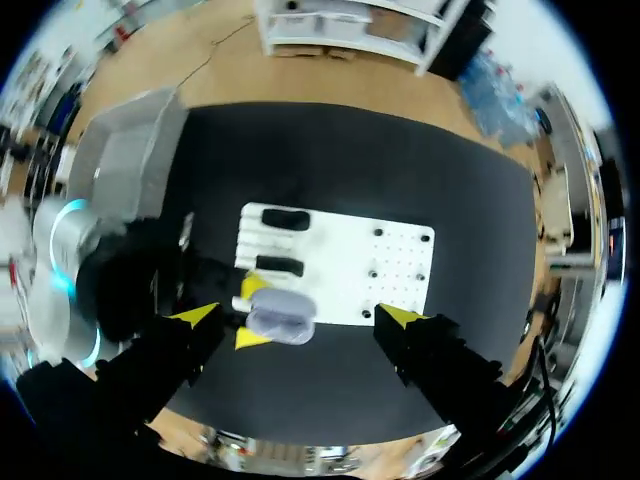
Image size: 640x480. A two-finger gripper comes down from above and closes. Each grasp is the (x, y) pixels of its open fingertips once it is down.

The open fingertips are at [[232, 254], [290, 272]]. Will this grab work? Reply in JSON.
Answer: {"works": false, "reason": "finger_hits_object"}

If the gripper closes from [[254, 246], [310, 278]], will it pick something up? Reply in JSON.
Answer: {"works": true}

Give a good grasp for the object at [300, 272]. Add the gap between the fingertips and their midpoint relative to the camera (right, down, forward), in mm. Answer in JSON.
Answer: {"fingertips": [[279, 278], [283, 249]], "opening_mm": 41, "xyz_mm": [-35, 42, 284]}

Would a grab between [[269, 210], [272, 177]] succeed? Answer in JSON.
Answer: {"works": false, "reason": "finger_hits_object"}

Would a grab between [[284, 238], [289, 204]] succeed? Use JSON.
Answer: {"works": true}

